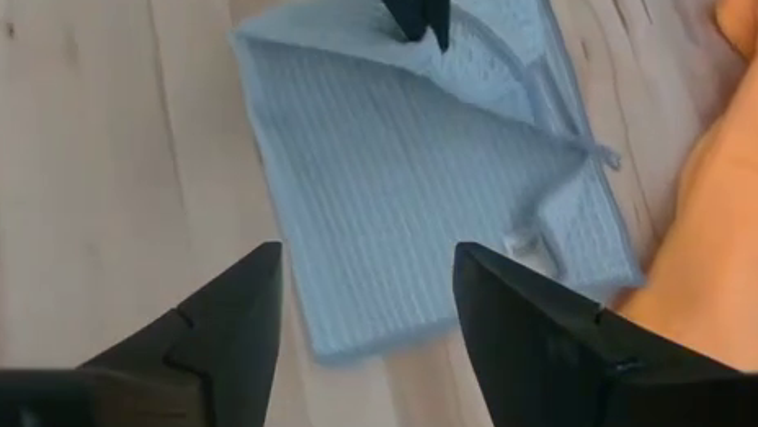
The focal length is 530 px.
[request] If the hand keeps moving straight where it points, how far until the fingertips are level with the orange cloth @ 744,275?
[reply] I'd say 0.151 metres.
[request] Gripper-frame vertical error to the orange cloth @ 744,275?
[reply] Go 0.098 metres down.
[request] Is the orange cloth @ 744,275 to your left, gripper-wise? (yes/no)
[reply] no
